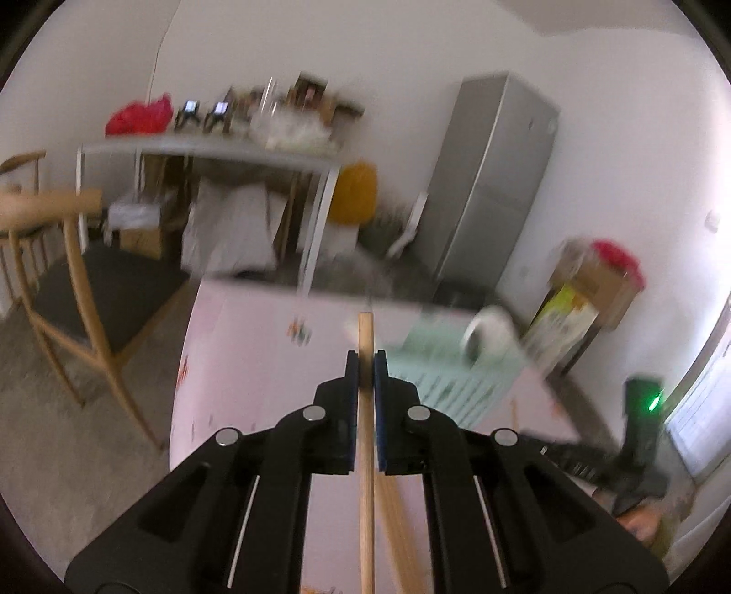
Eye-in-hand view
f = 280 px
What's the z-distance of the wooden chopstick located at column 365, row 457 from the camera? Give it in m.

0.11 m

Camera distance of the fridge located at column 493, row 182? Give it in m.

1.67 m

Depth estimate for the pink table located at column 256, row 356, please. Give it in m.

0.38 m

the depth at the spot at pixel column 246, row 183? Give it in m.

1.64 m

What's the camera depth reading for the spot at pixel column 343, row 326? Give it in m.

0.51 m

